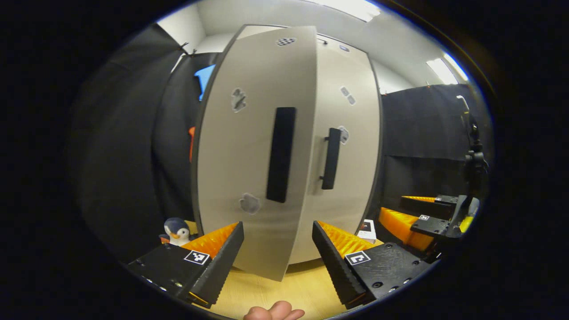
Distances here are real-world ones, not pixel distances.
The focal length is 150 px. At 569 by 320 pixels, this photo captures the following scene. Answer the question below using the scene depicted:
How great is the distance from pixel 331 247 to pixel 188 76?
1.24 metres

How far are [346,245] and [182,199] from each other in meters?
1.06

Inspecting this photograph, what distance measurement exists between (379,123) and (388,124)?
1017 millimetres

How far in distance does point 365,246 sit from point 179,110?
3.603 feet

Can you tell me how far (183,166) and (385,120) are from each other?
1.72m

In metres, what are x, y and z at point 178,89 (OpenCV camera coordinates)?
(-0.741, -0.582, 0.671)

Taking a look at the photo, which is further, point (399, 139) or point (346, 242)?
point (399, 139)

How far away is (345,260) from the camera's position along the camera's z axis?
0.223 feet

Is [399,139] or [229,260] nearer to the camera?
[229,260]

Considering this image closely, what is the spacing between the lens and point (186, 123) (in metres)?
0.76

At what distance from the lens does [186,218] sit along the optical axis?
81.5 centimetres

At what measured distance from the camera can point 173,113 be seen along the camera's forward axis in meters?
0.69

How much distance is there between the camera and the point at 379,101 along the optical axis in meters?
0.33

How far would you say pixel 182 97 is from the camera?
2.298 feet

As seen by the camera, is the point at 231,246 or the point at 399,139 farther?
the point at 399,139

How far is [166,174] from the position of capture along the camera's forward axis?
28.06 inches

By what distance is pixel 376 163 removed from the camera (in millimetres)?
346

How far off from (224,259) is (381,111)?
1.668 feet

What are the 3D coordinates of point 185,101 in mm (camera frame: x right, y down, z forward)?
(-677, -476, 719)

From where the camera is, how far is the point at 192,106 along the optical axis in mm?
757

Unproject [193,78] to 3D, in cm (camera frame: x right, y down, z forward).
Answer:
(-66.0, -69.3, 71.1)
